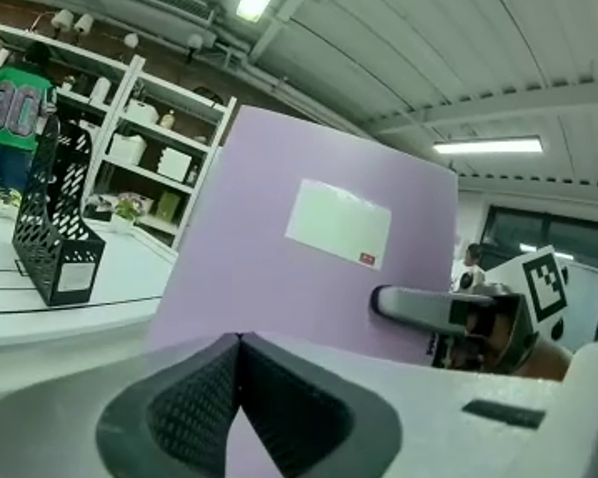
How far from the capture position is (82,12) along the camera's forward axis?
5.094 ft

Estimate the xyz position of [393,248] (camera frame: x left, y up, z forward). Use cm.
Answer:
(-8.7, -1.0, 23.4)

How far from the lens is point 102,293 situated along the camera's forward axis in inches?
16.68

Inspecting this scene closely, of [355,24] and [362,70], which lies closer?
[355,24]

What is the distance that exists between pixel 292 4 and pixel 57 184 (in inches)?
85.93

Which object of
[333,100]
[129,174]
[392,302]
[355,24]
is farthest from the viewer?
[333,100]

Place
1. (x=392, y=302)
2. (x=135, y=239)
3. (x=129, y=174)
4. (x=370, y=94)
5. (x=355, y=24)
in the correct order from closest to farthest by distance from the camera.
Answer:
(x=392, y=302) → (x=135, y=239) → (x=355, y=24) → (x=129, y=174) → (x=370, y=94)

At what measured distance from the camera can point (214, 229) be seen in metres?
0.21

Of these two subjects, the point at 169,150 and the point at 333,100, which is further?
the point at 333,100

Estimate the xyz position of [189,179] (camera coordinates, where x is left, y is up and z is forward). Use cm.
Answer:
(109.3, 60.3, 231.1)

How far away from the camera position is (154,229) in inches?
98.15

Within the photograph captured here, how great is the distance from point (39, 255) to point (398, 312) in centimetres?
54.9

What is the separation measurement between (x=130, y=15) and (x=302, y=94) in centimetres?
223.4

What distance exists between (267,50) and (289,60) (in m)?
0.29

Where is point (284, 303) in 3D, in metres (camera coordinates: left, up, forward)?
(0.011, -0.054, 0.209)

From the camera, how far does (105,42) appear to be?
1895 mm

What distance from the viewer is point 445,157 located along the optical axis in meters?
3.75

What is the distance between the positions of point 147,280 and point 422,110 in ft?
10.93

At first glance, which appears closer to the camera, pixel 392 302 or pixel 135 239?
pixel 392 302

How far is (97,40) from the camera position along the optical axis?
1.84 metres

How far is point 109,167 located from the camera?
2.22 metres

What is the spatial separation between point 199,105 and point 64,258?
2407 millimetres

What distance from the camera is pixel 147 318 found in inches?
18.21
